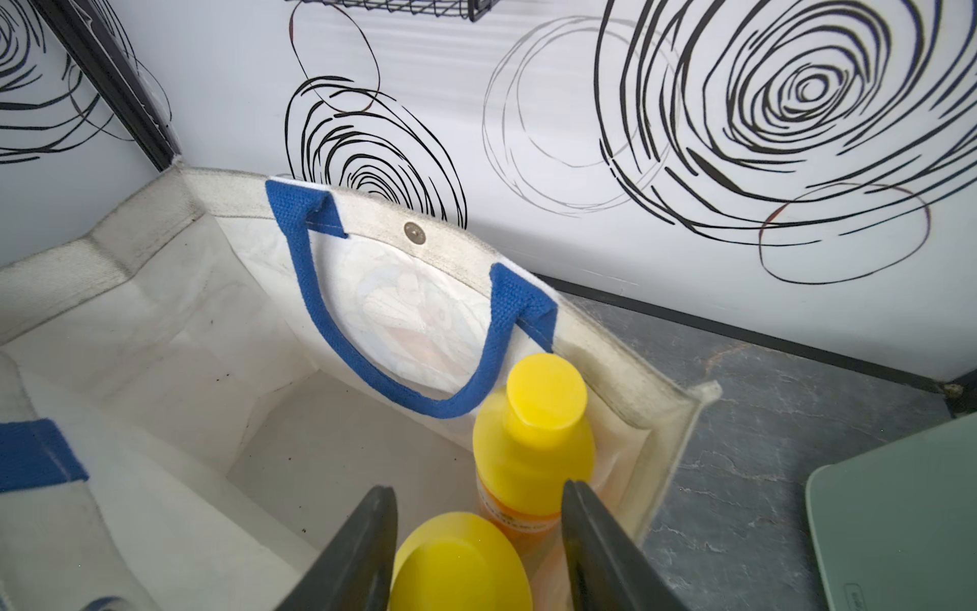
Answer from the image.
From the image, the width of the yellow cap at (544, 387) is estimated at 1.0 inches.
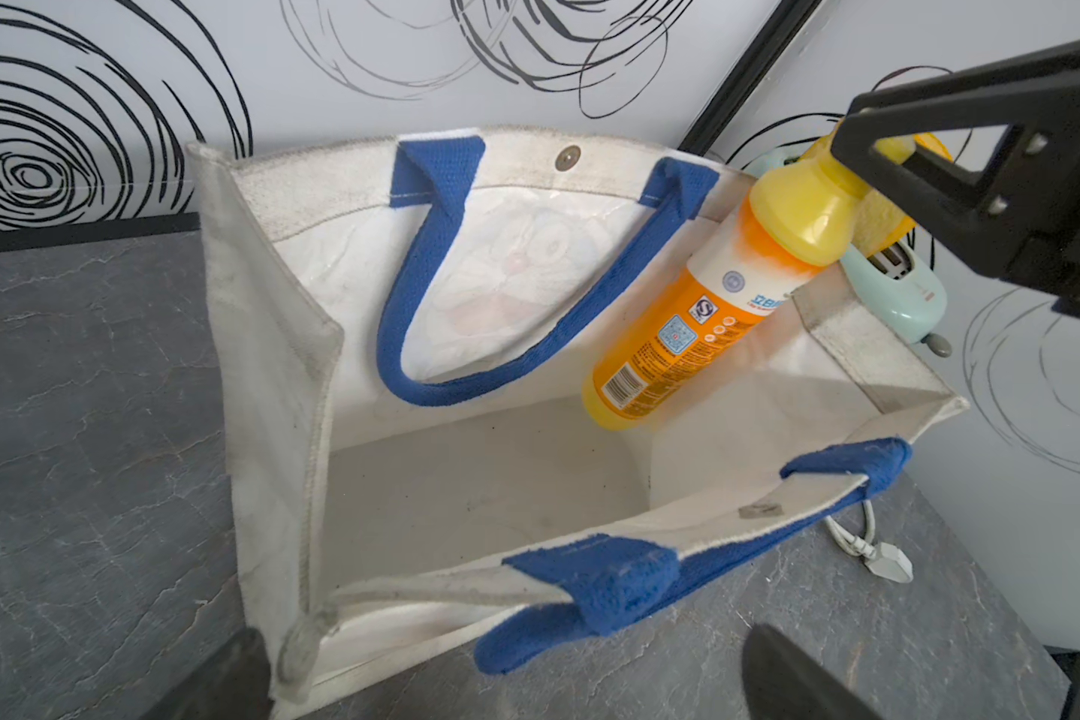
From the image, the width of the orange dish soap bottle at (787, 233) is estimated at 1.9 inches.
